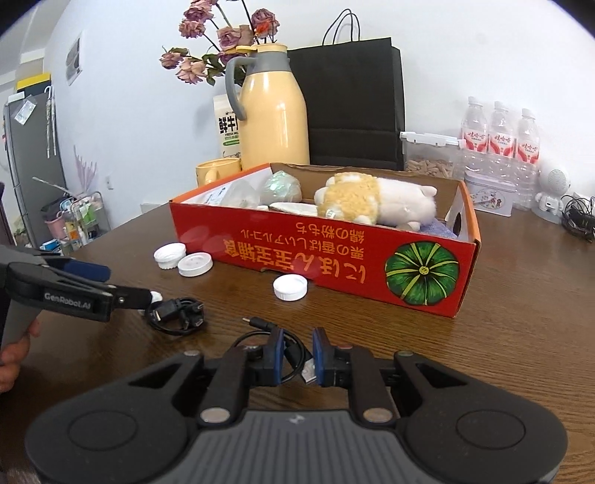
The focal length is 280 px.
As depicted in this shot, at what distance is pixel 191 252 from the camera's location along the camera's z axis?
33.2 cm

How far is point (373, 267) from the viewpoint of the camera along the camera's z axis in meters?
0.217

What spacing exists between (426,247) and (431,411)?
15.4 centimetres

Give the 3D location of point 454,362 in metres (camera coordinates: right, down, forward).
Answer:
(0.111, 0.066, 0.167)

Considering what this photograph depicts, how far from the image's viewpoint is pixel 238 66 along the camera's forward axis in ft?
1.778

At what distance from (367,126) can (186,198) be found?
382 millimetres

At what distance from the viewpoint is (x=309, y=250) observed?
240mm

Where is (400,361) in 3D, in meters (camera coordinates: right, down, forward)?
(0.033, 0.030, 0.083)

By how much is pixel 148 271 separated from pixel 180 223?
0.073 meters

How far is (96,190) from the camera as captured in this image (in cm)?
148.6

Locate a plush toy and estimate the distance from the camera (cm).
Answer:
(372, 205), 23.8 cm

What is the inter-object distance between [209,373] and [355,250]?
16.1 centimetres

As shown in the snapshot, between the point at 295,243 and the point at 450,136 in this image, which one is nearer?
the point at 295,243

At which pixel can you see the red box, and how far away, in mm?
(335,268), 237 mm

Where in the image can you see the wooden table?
[521,335]

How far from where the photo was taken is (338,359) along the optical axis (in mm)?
96

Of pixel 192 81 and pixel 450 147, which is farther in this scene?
pixel 192 81

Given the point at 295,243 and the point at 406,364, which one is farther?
the point at 295,243

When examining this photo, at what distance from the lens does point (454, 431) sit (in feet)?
0.147

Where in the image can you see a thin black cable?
(294,356)

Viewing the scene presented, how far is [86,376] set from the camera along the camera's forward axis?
0.544 ft
